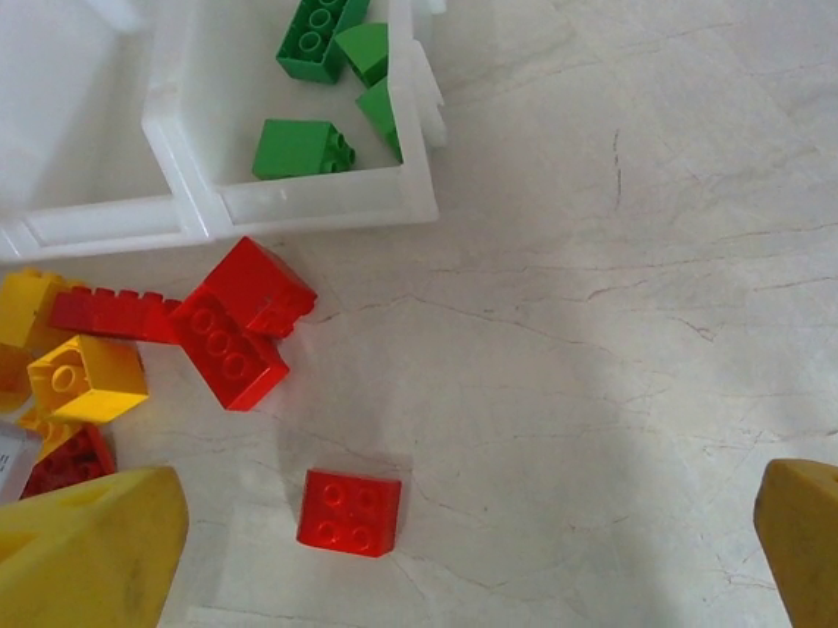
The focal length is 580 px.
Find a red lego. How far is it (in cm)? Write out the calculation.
Pixel: (347, 511)
Edge pixels: (303, 508), (396, 520)
Apparent size = √((396 − 303)² + (520 − 508)²) = 94 px
Actual size ≈ 4.2 cm
Distance = focal length × actual size / apparent size = 580 × 4.2 / 94 = 25.9 cm
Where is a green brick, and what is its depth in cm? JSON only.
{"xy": [335, 3], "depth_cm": 33.3}
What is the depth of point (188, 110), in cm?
26.9
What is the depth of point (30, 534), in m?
0.069
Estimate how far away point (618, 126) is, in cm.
30.0
